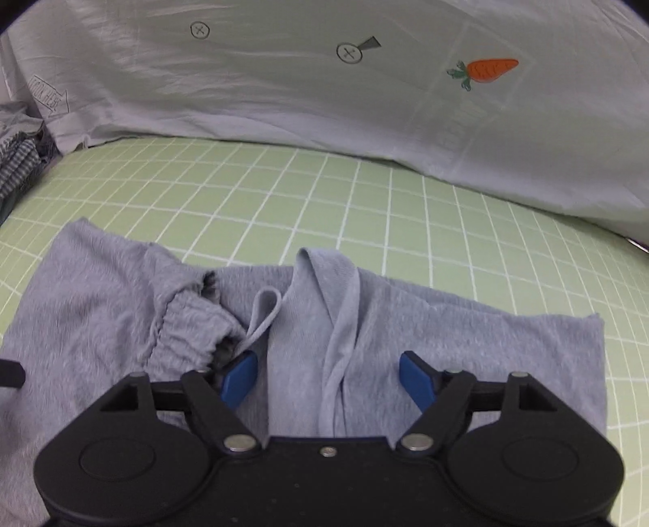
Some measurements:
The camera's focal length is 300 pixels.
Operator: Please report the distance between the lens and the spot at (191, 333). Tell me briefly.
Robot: About 12.0 cm from the camera.
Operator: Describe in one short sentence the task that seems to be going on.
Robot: A gripper seems to be folding or handling a piece of clothing on a flat surface.
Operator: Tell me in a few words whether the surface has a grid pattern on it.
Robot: Yes, it has grid lines.
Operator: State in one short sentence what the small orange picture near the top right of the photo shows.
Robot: It shows a carrot with green leaves.
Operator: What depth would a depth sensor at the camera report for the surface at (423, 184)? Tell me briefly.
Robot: Roughly 31.1 cm.
